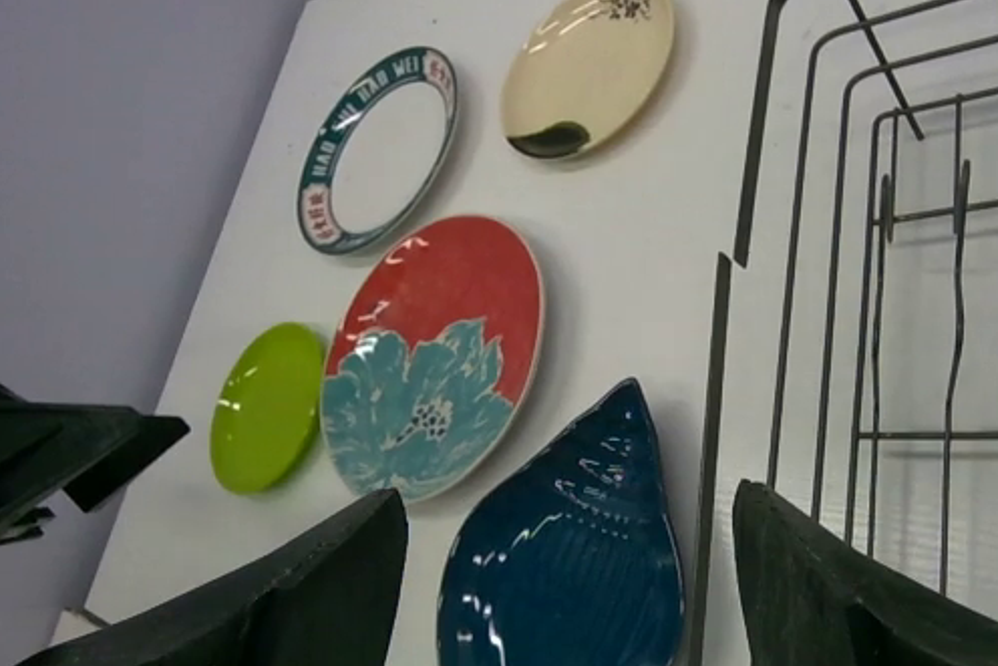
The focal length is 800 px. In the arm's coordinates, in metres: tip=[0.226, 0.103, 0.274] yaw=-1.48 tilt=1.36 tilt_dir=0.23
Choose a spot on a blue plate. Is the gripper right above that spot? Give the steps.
Blue plate: at (566, 590)
Spot straight below the gripper: (926, 644)
Error right in the image ≈ -0.177 m
Error up in the image ≈ 0.042 m
Image right, in the arm's axes = (cos(yaw), sin(yaw)) = (cos(-1.48), sin(-1.48)) = (0.091, -0.996)
Image up, in the arm's axes = (-sin(yaw), cos(yaw)) = (0.996, 0.091)
Move = error right * image right + error up * image up = -0.177 * (0.091, -0.996) + 0.042 * (0.996, 0.091) = (0.026, 0.180) m
Goal = tip + move = (0.226, 0.103) + (0.026, 0.180) = (0.252, 0.283) m
Length of the move = sqrt(0.026^2 + 0.180^2) = 0.182 m
Lined up (within 0.02 m)? 0.182 >= 0.02, so no
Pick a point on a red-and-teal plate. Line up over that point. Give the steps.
Red-and-teal plate: at (433, 357)
Spot straight below the gripper: (926, 644)
Error right in the image ≈ -0.296 m
Error up in the image ≈ 0.223 m
Image right, in the arm's axes = (cos(yaw), sin(yaw)) = (cos(-1.48), sin(-1.48)) = (0.091, -0.996)
Image up, in the arm's axes = (-sin(yaw), cos(yaw)) = (0.996, 0.091)
Move = error right * image right + error up * image up = -0.296 * (0.091, -0.996) + 0.223 * (0.996, 0.091) = (0.195, 0.315) m
Goal = tip + move = (0.226, 0.103) + (0.195, 0.315) = (0.421, 0.418) m
Length of the move = sqrt(0.195^2 + 0.315^2) = 0.370 m
Lined up before moving (within 0.02 m)? 0.370 >= 0.02, so no
